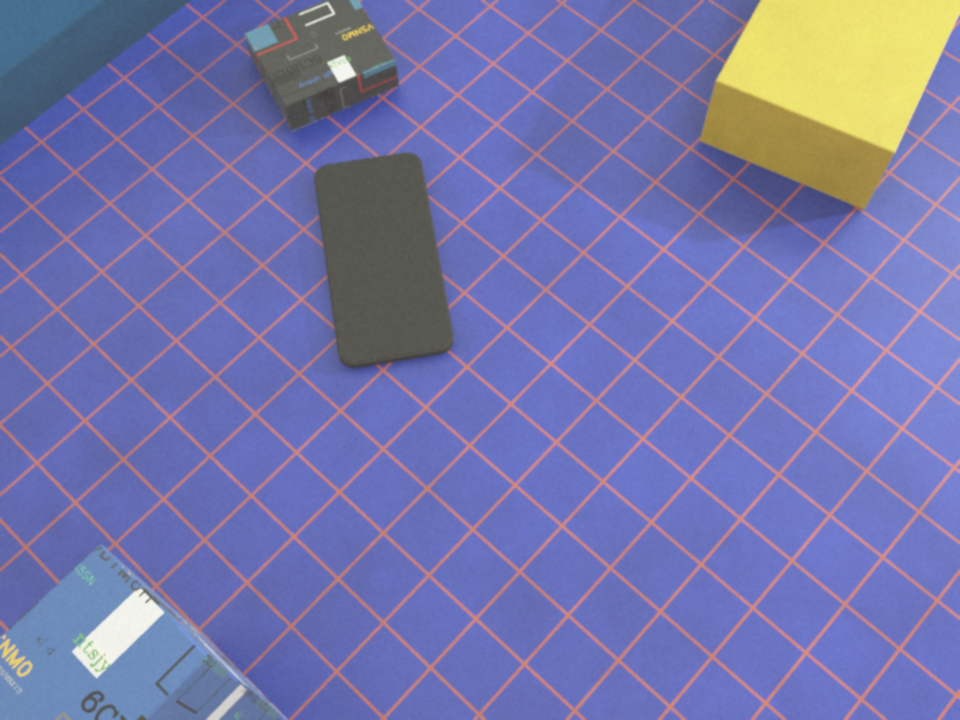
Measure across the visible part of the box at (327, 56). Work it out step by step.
Actual span ≈ 8.6 cm
Edge pixels: (265, 83), (379, 35)
Span in the image = √((379 − 265)² + (83 − 35)²) = 124 px
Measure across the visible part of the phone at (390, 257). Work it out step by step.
Actual span ≈ 7.3 cm
Edge pixels: (326, 268), (437, 250)
Span in the image = √((437 − 326)² + (268 − 250)²) = 112 px
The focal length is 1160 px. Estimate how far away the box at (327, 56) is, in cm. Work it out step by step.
Distance from the camera = focal length × actual span ÷ span in the image = 1160 × 8.6 ÷ 124 = 80.5 cm
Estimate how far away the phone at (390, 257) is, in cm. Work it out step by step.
Distance from the camera = focal length × actual span ÷ span in the image = 1160 × 7.3 ÷ 112 = 75.6 cm
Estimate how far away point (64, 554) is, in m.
0.681
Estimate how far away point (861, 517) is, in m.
0.683
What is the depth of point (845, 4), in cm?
76.2
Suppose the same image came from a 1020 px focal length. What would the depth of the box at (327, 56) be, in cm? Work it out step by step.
Distance from the camera = focal length × actual span ÷ span in the image = 1020 × 8.6 ÷ 124 = 70.7 cm
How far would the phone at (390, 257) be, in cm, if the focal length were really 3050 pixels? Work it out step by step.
Distance from the camera = focal length × actual span ÷ span in the image = 3050 × 7.3 ÷ 112 = 198.8 cm
